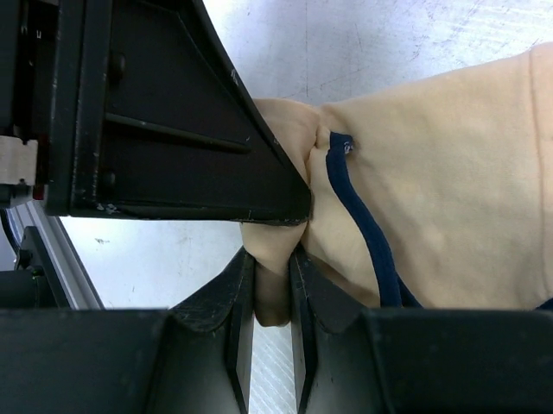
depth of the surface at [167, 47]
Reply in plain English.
The camera sees the surface at [167, 47] at a depth of 3.9 inches.
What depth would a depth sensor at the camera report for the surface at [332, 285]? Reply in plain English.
The range from the camera to the surface at [332, 285] is 3.8 inches.
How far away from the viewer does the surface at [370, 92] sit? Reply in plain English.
The image puts the surface at [370, 92] at a depth of 5.4 inches.
